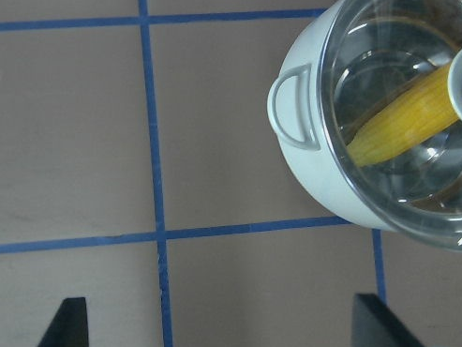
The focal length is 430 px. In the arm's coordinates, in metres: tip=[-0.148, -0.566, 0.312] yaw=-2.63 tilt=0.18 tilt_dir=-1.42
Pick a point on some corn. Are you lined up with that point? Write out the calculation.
Corn: at (422, 111)
Where the gripper would land: (176, 221)
Error right in the image ≈ 0.220 m
Error up in the image ≈ 0.104 m
Image right, in the arm's axes = (cos(yaw), sin(yaw)) = (cos(-2.63), sin(-2.63)) = (-0.872, -0.490)
Image up, in the arm's axes = (-sin(yaw), cos(yaw)) = (0.490, -0.872)
Move = error right × image right + error up × image up = 0.220 × (-0.872, -0.490) + 0.104 × (0.490, -0.872) = (-0.141, -0.198) m
Goal = tip + move = (-0.148, -0.566) + (-0.141, -0.198) = (-0.289, -0.764) m
Length of the move = √((-0.141)² + (-0.198)²) = 0.243 m
Lined up (within 0.02 m)? 0.243 ≥ 0.02, so no
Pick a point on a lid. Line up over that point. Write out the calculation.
Lid: at (408, 21)
Where the gripper would land: (176, 221)
Error right in the image ≈ 0.222 m
Error up in the image ≈ 0.195 m
Image right, in the arm's axes = (cos(yaw), sin(yaw)) = (cos(-2.63), sin(-2.63)) = (-0.872, -0.490)
Image up, in the arm's axes = (-sin(yaw), cos(yaw)) = (0.490, -0.872)
Move = error right × image right + error up × image up = 0.222 × (-0.872, -0.490) + 0.195 × (0.490, -0.872) = (-0.098, -0.279) m
Goal = tip + move = (-0.148, -0.566) + (-0.098, -0.279) = (-0.246, -0.845) m
Length of the move = √((-0.098)² + (-0.279)²) = 0.296 m
Lined up already (within 0.02 m)? 0.296 ≥ 0.02, so no
